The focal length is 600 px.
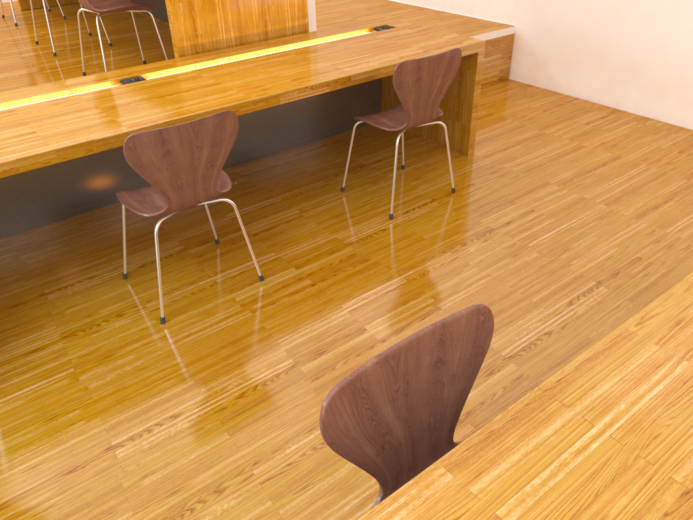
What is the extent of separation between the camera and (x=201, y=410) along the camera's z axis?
1789 millimetres

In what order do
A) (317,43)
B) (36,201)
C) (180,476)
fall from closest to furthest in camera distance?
(180,476)
(36,201)
(317,43)

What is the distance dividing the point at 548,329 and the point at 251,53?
6.19ft

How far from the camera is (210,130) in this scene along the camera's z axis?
1926 millimetres

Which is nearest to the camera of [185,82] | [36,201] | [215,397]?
[215,397]

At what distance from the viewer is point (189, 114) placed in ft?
7.15

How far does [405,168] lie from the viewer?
3.18 metres

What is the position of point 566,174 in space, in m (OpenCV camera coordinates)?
(1.13, -0.44, 3.08)

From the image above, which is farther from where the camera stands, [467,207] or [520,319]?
[467,207]

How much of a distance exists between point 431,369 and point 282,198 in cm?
199

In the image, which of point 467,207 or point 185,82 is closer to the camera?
point 185,82

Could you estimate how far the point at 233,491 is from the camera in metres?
1.55

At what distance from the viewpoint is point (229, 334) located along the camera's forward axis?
81.8 inches

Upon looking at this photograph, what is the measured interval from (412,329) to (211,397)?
0.71m

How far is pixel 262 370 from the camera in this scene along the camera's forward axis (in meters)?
1.93

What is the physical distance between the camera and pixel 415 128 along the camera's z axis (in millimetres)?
3551

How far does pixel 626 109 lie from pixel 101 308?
335 centimetres

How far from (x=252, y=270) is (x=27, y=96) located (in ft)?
3.71

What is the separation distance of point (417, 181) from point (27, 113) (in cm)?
175

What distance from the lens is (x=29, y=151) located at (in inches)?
75.5

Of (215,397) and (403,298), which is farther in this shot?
(403,298)

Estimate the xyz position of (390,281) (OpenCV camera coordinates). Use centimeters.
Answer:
(17, 8, 232)

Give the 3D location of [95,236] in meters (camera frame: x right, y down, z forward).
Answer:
(-1.11, -0.10, 2.65)
